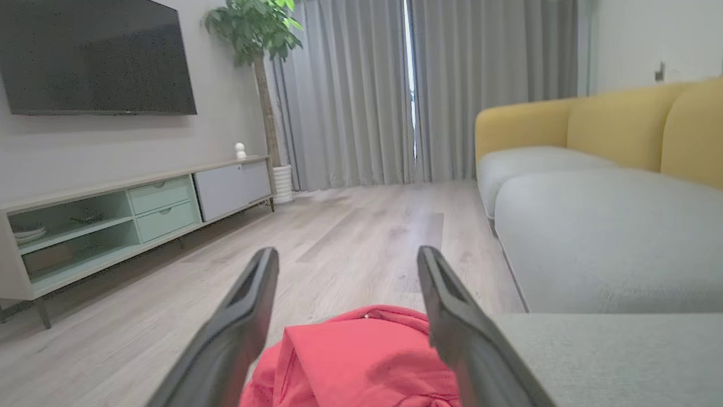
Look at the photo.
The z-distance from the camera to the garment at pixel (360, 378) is 23 cm.
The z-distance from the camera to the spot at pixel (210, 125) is 279 cm.
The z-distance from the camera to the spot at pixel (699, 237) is 63 cm.
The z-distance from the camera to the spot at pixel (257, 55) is 316 cm.
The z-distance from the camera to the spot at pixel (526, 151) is 224 cm.
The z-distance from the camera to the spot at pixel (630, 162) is 161 cm.
